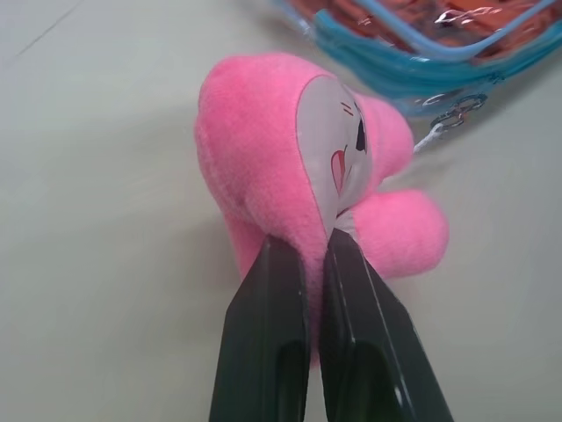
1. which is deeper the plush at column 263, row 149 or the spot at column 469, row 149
spot at column 469, row 149
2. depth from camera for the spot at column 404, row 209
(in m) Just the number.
0.118
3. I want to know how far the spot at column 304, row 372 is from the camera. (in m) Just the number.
0.060
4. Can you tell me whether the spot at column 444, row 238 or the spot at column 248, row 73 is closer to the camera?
spot at column 248, row 73
